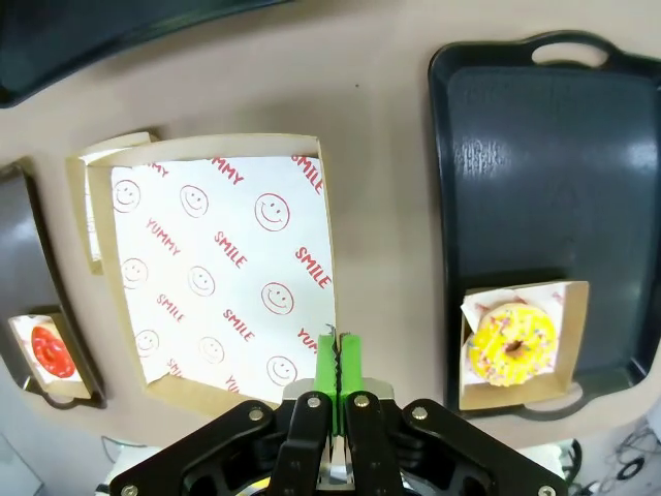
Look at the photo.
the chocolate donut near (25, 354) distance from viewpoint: no chocolate donut in view
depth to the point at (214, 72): 32 centimeters
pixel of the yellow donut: (513, 344)
